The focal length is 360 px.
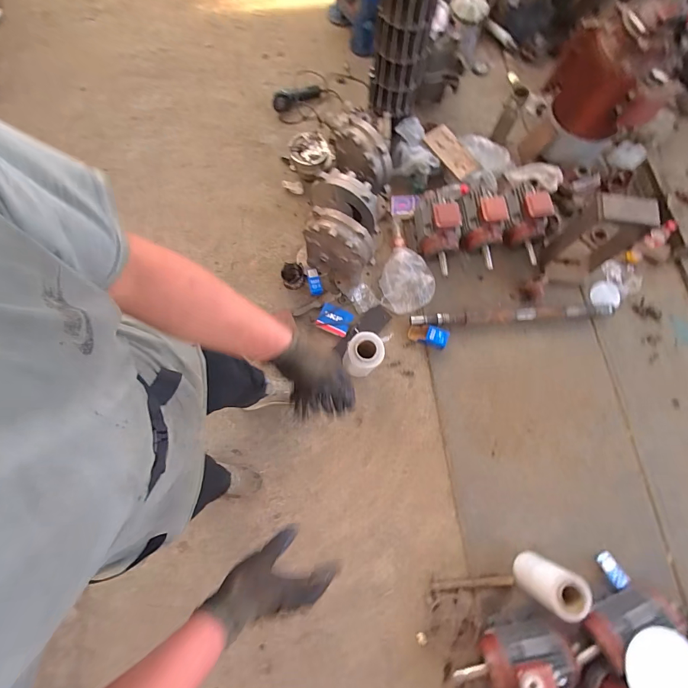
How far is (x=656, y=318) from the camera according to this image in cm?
160.8

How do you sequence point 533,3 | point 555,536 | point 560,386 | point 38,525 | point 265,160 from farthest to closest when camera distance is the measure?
1. point 533,3
2. point 265,160
3. point 560,386
4. point 555,536
5. point 38,525

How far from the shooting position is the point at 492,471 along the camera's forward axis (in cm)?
143.8

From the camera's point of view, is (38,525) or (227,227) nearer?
(38,525)

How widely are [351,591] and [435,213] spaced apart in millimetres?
1443

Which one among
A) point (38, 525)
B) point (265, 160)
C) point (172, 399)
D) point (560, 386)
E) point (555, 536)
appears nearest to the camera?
point (38, 525)

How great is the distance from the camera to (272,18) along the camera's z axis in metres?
2.016

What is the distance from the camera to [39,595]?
0.244 m

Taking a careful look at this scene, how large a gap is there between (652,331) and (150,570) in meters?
2.256

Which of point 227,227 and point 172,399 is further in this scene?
point 227,227

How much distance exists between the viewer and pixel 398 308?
5.383 feet

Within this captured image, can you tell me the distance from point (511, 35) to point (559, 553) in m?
2.724

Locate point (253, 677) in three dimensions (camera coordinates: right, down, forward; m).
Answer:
(-0.312, 1.152, 1.250)

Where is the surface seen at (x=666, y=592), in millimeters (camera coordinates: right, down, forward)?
(1116, 860, 1253)

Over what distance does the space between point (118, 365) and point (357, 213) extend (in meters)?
1.225

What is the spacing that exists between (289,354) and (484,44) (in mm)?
2623

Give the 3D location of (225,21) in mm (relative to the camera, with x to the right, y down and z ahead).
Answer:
(-660, -1796, 2013)

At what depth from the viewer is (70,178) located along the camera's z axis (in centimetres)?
34.6

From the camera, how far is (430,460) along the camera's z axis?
1442 millimetres

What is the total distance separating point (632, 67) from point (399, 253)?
3.813 ft

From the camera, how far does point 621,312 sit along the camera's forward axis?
1.647m

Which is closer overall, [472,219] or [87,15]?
[472,219]

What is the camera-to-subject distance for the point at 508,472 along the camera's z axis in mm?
1435
